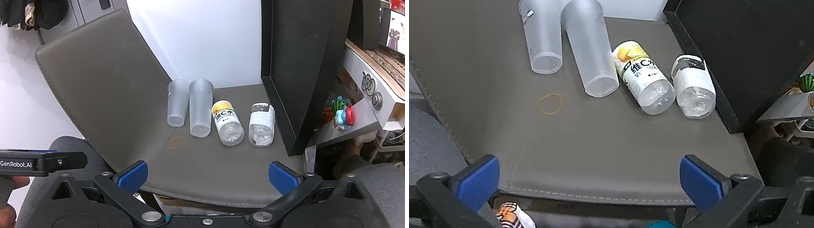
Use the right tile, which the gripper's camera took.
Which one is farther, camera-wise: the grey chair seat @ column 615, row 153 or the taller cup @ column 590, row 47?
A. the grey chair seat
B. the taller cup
B. the taller cup
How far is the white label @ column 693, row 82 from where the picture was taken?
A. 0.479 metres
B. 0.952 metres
A. 0.479 metres
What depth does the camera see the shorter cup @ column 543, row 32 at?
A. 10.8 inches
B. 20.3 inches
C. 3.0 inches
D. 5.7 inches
B. 20.3 inches
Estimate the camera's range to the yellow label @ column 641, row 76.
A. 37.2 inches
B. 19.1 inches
B. 19.1 inches
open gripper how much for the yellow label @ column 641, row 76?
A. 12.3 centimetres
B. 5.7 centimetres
B. 5.7 centimetres
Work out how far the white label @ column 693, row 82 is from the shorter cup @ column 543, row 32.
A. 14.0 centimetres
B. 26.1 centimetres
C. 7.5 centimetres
B. 26.1 centimetres
